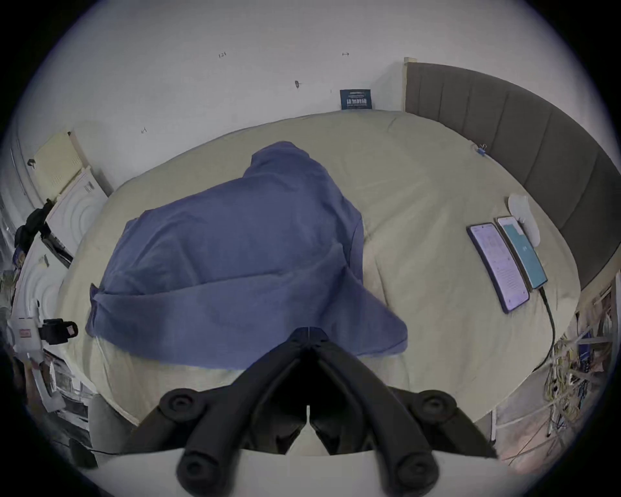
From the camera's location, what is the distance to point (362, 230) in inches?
9.95

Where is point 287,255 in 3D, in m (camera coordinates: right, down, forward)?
(-0.031, 0.008, 0.248)

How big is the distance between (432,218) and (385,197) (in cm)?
9.1

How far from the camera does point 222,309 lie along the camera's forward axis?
20.1 cm

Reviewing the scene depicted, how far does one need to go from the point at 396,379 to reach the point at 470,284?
0.162 meters

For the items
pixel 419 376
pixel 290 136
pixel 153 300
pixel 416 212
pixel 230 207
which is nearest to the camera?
pixel 419 376

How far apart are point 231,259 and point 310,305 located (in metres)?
0.141

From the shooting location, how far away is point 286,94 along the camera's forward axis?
72.9cm

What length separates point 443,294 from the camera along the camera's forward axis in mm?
191

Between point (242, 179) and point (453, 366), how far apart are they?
0.466 metres

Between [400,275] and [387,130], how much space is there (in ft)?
1.765

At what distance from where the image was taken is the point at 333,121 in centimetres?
63.0

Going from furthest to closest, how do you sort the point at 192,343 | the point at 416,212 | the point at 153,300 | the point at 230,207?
the point at 230,207
the point at 416,212
the point at 153,300
the point at 192,343

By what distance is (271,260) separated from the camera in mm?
247

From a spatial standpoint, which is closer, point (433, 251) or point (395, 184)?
point (433, 251)

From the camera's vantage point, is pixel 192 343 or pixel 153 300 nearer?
pixel 192 343

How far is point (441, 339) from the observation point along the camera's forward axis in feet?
0.525

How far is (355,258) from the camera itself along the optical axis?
0.753ft

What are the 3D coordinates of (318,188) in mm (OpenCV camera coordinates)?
(14, -104, 304)

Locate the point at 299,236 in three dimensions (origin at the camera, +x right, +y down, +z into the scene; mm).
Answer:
(-16, -17, 261)

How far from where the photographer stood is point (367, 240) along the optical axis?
25.4 centimetres

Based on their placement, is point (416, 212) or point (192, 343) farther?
point (416, 212)

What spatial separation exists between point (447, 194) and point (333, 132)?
42.1 centimetres
